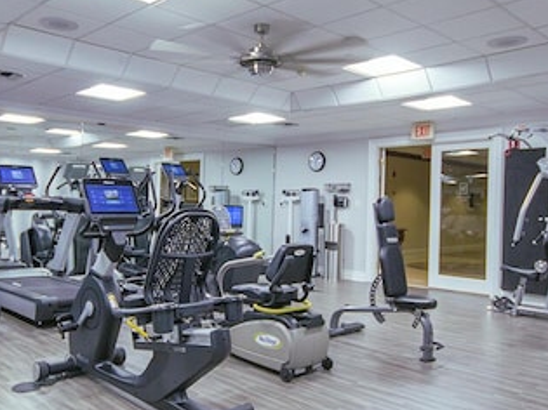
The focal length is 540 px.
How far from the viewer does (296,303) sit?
4.41 meters

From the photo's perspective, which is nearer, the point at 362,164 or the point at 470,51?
the point at 470,51

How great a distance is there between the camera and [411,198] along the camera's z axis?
41.6 ft

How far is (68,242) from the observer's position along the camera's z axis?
6438 mm

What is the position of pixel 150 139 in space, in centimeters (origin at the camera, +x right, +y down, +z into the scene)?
(-239, -124, 1025)

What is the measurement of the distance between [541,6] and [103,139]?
8.03 meters

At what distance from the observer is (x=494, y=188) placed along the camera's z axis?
27.0ft

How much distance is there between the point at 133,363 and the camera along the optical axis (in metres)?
4.15

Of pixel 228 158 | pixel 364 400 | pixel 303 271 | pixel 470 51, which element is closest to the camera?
pixel 364 400

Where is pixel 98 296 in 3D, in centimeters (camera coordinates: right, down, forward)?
(-119, 62, 349)

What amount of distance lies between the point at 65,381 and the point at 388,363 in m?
2.58

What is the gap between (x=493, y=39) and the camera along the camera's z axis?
16.1 feet

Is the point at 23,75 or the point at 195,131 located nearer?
the point at 23,75

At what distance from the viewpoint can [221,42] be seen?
4.98 m

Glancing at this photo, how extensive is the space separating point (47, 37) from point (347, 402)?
13.9 feet

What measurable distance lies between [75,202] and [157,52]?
1836 millimetres

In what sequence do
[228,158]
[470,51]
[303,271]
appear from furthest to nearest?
[228,158]
[470,51]
[303,271]

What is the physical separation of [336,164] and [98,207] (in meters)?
6.94

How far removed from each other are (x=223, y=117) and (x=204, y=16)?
4003 mm

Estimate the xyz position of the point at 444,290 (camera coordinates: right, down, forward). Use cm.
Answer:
(270, 140, 879)

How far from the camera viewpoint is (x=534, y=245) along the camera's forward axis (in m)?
7.43

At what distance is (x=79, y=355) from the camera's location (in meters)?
3.67
